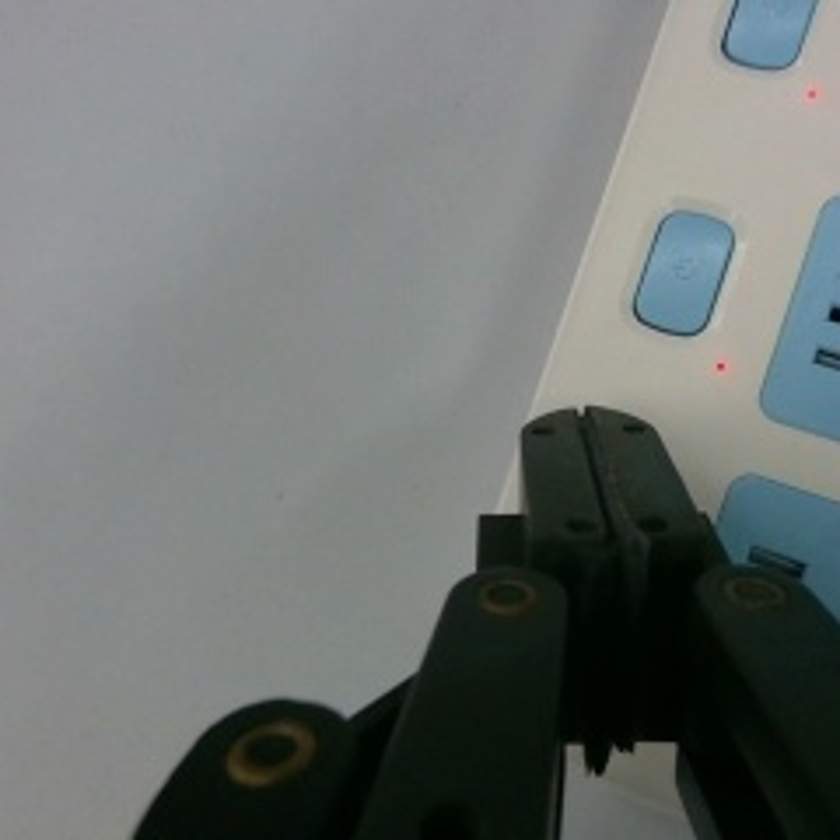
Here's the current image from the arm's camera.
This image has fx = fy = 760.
What's the end-to-end length of the blue switch? Answer in millimetres.
Answer: 18 millimeters
The blue switch — how wide is it in reality? Answer in millimetres.
Answer: 11 millimeters
How far off is the blue switch seen at (684,267) from the strip seen at (621,404)? Answer in millimetres.
Answer: 22 millimeters
